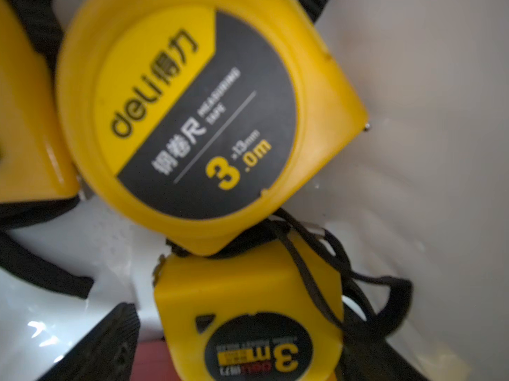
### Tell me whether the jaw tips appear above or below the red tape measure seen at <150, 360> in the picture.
In the picture, the jaw tips are above the red tape measure seen at <150, 360>.

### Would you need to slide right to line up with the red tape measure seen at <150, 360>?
no

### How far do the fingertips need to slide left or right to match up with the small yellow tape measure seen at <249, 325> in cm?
0.5cm right to line up with the small yellow tape measure seen at <249, 325>.

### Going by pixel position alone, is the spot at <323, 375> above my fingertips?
No.

